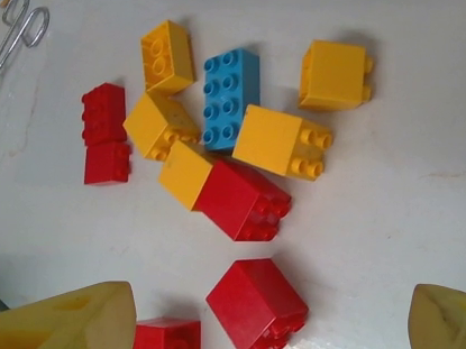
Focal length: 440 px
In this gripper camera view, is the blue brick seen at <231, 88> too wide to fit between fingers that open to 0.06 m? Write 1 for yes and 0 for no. 0
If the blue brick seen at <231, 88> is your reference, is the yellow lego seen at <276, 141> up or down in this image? down
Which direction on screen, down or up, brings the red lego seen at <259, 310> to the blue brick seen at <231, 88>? up
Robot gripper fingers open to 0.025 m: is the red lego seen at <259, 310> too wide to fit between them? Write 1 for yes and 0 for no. 1
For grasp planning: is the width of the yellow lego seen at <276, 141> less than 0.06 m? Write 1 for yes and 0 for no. 1
